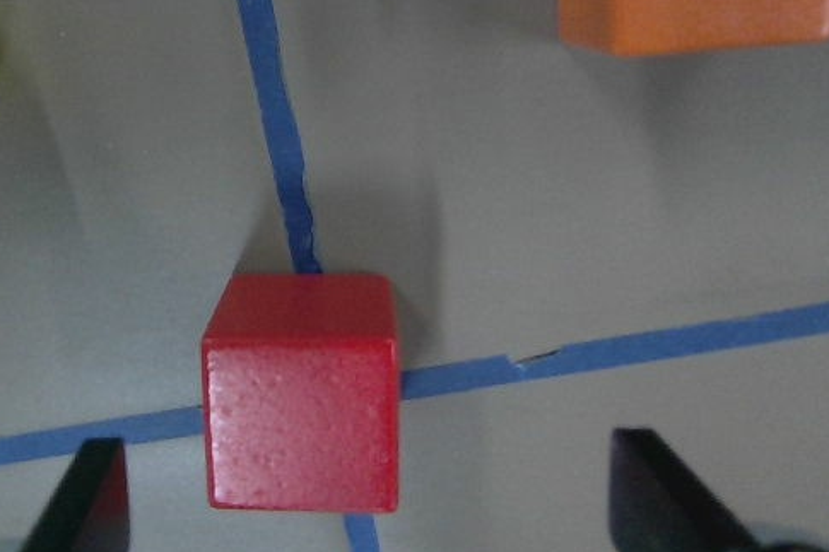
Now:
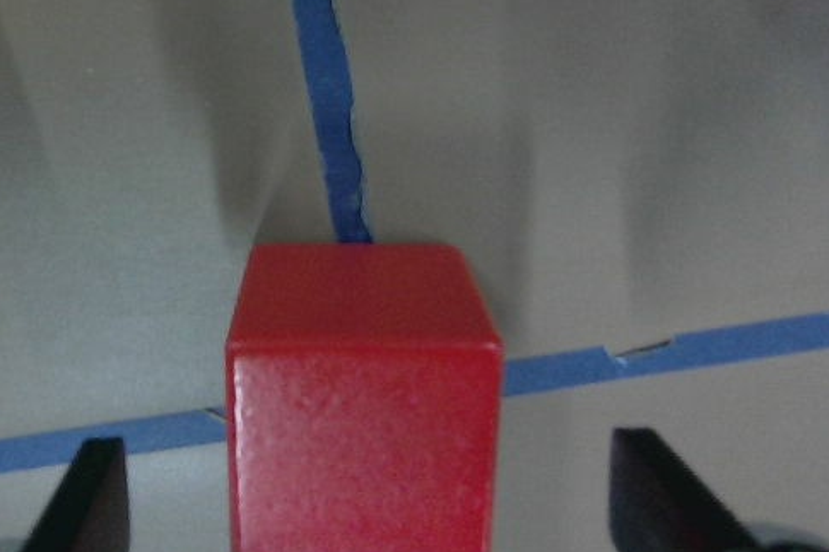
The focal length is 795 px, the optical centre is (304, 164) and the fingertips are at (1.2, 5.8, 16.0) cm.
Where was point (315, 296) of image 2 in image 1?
[270, 310]
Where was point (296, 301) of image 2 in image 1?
[256, 313]
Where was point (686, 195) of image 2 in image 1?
[560, 237]
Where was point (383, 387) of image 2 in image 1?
[313, 371]
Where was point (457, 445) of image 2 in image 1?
[368, 414]
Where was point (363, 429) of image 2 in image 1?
[300, 403]
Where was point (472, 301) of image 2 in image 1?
[384, 311]
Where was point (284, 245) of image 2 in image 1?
[255, 275]
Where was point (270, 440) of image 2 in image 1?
[235, 412]
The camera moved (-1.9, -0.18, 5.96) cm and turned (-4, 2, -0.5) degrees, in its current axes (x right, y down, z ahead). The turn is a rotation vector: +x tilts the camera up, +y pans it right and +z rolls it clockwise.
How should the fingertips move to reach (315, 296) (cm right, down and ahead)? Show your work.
In image 1: (270, 310)
Lens distortion: small
Without the rotation = (270, 310) rotated by (4, -2, 0.5) degrees = (242, 253)
Parallax in x = 242 - 315 = -73 px
Pixels from centre = 242 - 304 = -62 px
Depth = (focal length * move right - pixels from centre * move ahead) / parallax = (795 * (-1.9) - (-62) * 5.96) / (-73) = (-1510.5 - (-369.52)) / (-73) = -1140.98 / (-73) = 15.6 cm
Right of the camera = (x - centre x) * depth / focal length = (315 - 304) * 15.6 / 795 = 0.2 cm
Down from the camera = (y - centre y) * depth / focal length = (296 - 164) * 15.6 / 795 = 2.6 cm
From the fingertips = (right, down, depth) - fingertips = (0.2, 2.6, 15.6) - (1.2, 5.8, 16.0) = (-1.0, -3.2, -0.4) cm
Would the fingertips close on that exact spot? no
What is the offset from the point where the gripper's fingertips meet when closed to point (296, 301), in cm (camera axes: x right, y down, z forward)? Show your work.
In image 1: (256, 313)
Lens distortion: small
Without the rotation = (256, 313) rotated by (4, -2, 0.5) degrees = (228, 256)
Parallax in x = 228 - 296 = -68 px
Pixels from centre = 228 - 304 = -76 px
Depth = (focal length * move right - pixels from centre * move ahead) / parallax = (795 * (-1.9) - (-76) * 5.96) / (-68) = (-1510.5 - (-452.96)) / (-68) = -1057.54 / (-68) = 15.6 cm
Right of the camera = (x - centre x) * depth / focal length = (296 - 304) * 15.6 / 795 = -0.2 cm
Down from the camera = (y - centre y) * depth / focal length = (301 - 164) * 15.6 / 795 = 2.7 cm
From the fingertips = (right, down, depth) - fingertips = (-0.2, 2.7, 15.6) - (1.2, 5.8, 16.0) = (-1.4, -3.1, -0.4) cm
Would the fingertips close on that exact spot? no
